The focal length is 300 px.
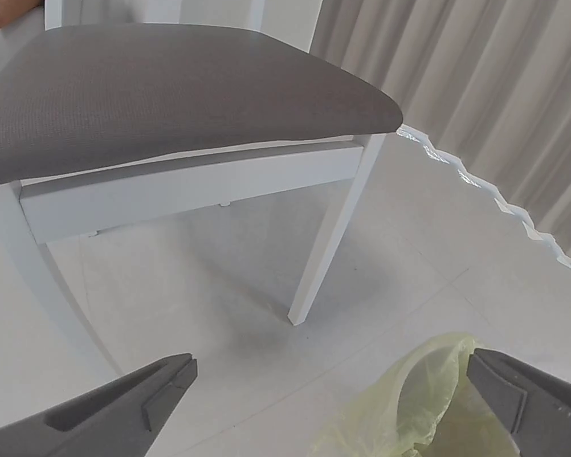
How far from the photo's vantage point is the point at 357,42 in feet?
5.32

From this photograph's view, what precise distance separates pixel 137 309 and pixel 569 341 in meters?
1.18

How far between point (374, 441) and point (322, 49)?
2222 mm

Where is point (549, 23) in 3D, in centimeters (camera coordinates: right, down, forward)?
(101.8, -80.7, 71.7)

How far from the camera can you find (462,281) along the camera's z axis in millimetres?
754

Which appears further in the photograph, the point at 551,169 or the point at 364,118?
the point at 551,169

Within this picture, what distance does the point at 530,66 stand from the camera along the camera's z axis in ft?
2.80

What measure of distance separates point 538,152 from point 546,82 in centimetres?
30.7

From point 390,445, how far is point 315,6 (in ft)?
7.49

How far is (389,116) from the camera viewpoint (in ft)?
0.93

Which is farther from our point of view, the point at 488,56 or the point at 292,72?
the point at 488,56

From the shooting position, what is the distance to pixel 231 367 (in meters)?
0.50

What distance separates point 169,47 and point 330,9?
1967 mm

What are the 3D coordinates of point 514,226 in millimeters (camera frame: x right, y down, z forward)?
(982, 3, 1049)

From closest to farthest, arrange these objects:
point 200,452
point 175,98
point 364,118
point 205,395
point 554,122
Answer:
1. point 175,98
2. point 364,118
3. point 200,452
4. point 205,395
5. point 554,122

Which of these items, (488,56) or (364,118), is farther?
(488,56)

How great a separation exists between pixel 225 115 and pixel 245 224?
1.872 feet

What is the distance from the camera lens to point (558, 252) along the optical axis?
96.0 cm

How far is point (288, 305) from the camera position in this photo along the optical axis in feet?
2.02

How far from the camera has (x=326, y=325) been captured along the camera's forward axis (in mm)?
597

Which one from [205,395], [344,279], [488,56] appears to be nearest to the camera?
[205,395]

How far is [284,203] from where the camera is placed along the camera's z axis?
85.8 centimetres

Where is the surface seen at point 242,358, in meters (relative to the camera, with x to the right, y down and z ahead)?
(-0.081, 0.236, 0.518)
